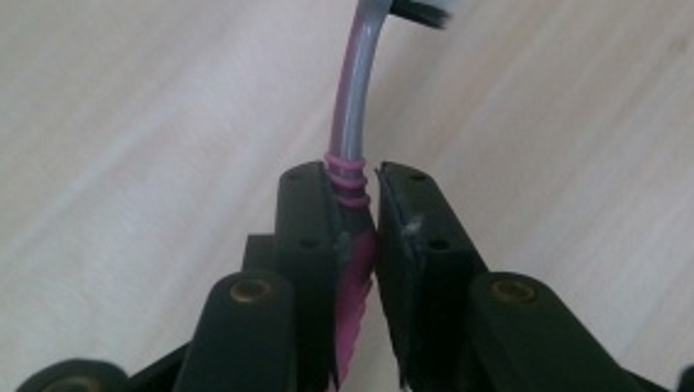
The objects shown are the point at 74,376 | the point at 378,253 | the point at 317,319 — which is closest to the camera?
the point at 74,376

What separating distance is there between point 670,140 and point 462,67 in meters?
0.07

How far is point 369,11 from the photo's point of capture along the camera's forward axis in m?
0.09

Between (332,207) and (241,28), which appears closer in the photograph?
(332,207)

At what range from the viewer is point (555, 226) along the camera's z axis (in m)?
0.17

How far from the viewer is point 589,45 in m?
0.17

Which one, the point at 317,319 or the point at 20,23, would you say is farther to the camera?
the point at 20,23

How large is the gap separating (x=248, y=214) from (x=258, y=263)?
0.244 ft

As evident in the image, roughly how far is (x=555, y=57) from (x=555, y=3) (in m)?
0.02

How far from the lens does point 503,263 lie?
169 millimetres

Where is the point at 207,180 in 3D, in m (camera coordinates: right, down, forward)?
(-0.042, -0.005, 0.155)

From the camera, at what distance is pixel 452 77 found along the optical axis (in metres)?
0.17

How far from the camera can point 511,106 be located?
0.558 feet

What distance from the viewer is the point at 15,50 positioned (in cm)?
14.7

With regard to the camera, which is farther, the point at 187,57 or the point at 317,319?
the point at 187,57

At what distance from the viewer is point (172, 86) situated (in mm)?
154

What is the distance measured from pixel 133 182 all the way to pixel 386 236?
8.9 cm

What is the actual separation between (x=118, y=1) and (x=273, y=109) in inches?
2.23

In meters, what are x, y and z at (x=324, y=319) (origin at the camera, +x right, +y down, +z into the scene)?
(-0.004, 0.019, 0.081)

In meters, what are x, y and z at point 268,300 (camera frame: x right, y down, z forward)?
(-0.011, 0.014, 0.071)

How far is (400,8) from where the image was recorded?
0.09 metres

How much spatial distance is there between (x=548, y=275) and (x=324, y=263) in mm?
114

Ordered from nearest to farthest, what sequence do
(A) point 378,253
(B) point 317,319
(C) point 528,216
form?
1. (B) point 317,319
2. (A) point 378,253
3. (C) point 528,216
